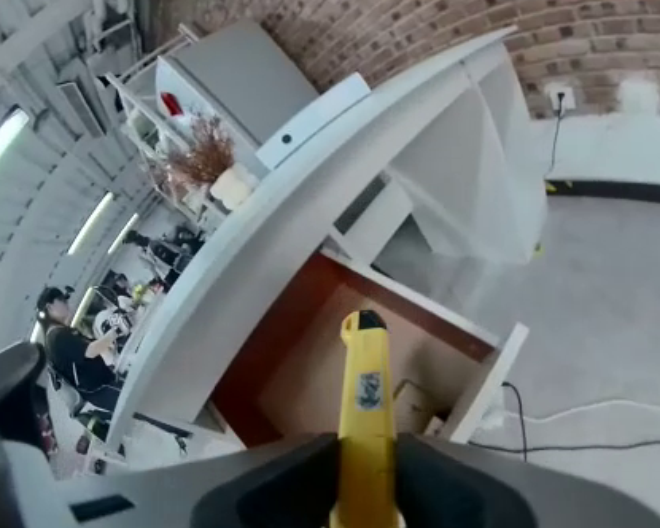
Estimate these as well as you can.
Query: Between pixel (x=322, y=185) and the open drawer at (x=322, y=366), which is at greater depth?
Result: The open drawer at (x=322, y=366), it's more distant.
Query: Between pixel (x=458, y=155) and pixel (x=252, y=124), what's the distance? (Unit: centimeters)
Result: The distance is about 96.7 cm.
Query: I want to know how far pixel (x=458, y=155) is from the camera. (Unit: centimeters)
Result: I'd estimate 64.0 cm.
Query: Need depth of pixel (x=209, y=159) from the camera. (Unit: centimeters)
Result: Approximately 55.4 cm.
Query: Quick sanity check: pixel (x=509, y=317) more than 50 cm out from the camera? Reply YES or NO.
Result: YES
